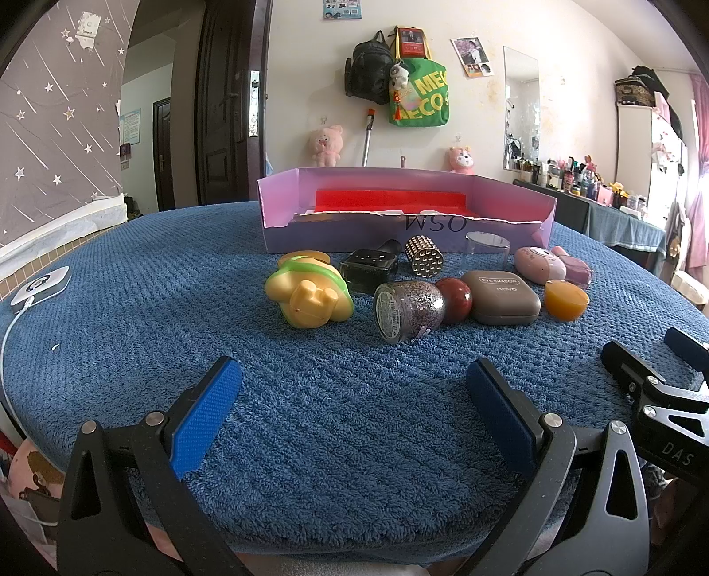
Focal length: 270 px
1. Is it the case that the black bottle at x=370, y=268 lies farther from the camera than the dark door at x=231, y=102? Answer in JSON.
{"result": false}
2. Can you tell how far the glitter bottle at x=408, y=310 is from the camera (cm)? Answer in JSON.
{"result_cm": 12.8}
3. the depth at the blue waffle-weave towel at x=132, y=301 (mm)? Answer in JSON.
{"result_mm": 165}
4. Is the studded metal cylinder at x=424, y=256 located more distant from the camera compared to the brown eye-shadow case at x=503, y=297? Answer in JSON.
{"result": true}
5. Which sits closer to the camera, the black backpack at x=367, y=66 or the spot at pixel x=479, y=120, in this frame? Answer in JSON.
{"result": "black backpack at x=367, y=66"}
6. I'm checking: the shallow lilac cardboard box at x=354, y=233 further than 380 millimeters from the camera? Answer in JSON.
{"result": false}
